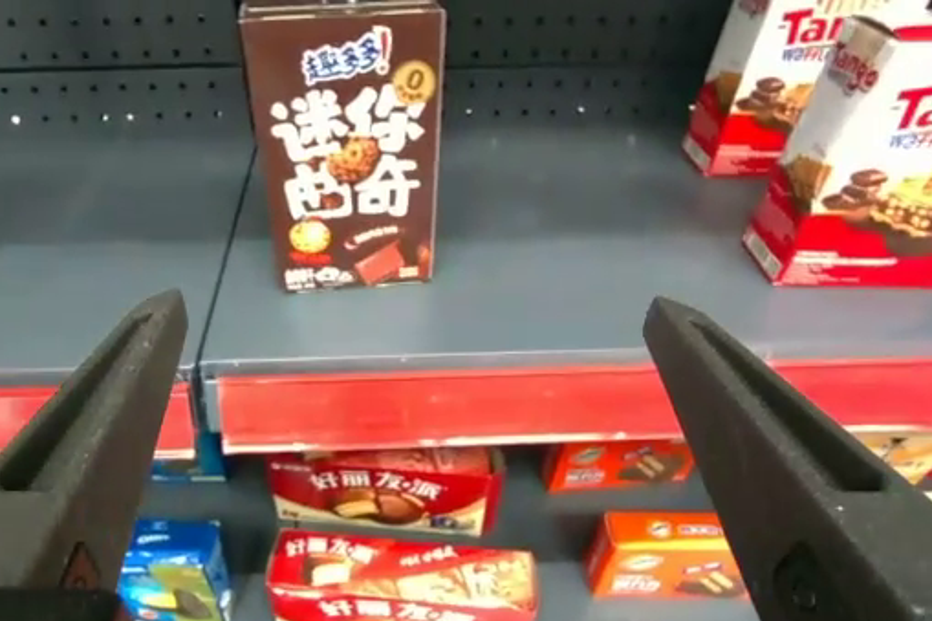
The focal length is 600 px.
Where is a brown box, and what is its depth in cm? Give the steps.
Location: (339, 138)
Opposite edges: (260, 145), (438, 145)
Size in pixels = 438 − 260 = 178 px
Actual size ≈ 8.6 cm
Depth = focal length × actual size ÷ size in pixels = 600 × 8.6 ÷ 178 = 29.0 cm
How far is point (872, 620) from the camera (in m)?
0.066
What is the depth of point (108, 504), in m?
0.085
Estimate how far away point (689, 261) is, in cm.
36.6
